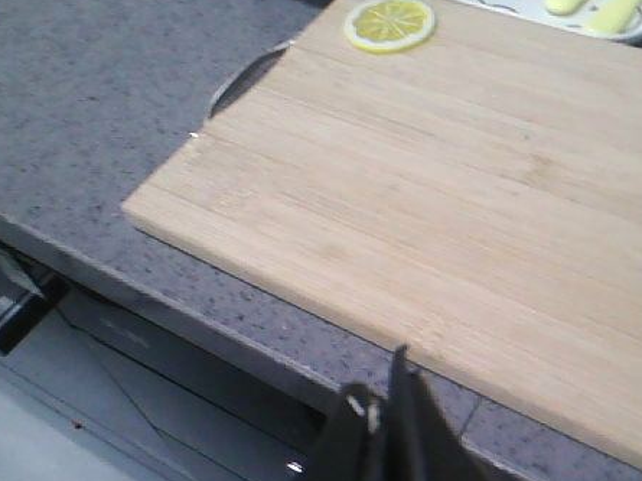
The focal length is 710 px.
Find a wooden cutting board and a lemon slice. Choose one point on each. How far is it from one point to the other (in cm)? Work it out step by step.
Wooden cutting board: at (589, 227), depth ≈ 34.4 cm
Lemon slice: at (397, 22), depth ≈ 45.4 cm
Offset across the image ≈ 16.0 cm
Depth offset = 45.4 - 34.4 = 11.0 cm
Total distance = √(offset across the image² + depth offset²) = √(16.0² + 11.0²) = 19.4 cm
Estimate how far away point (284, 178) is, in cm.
38.3
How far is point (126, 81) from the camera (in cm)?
47.3
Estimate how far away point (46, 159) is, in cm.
43.2
